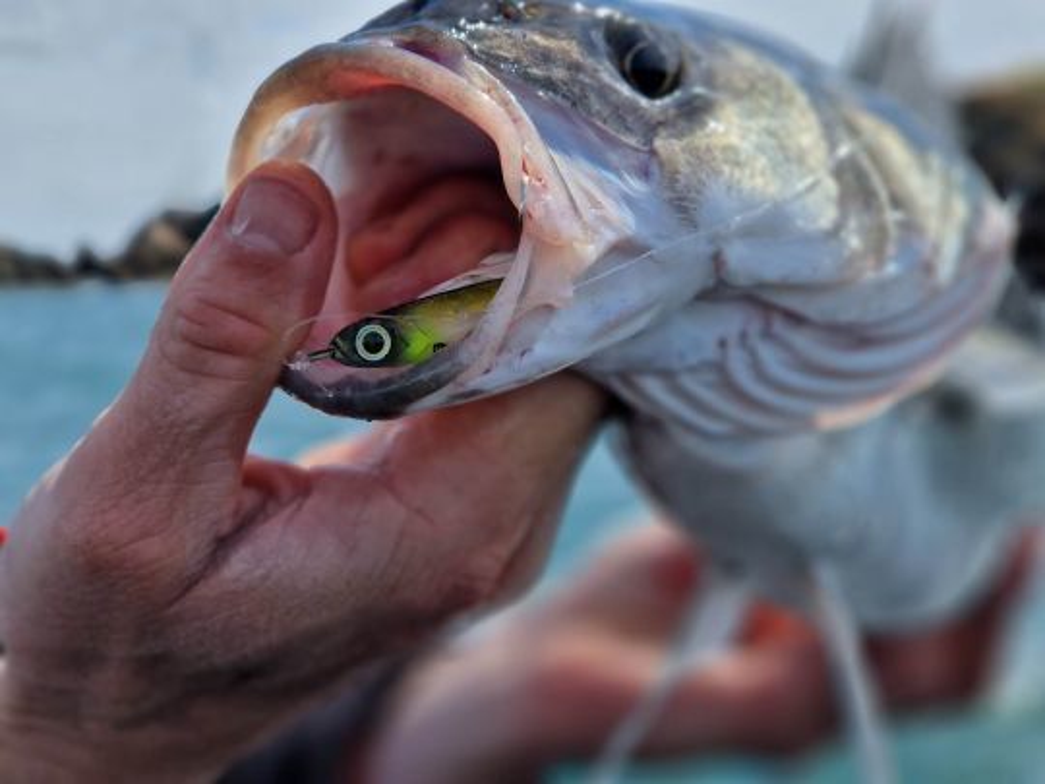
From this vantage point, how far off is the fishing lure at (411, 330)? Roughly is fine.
0.40 metres
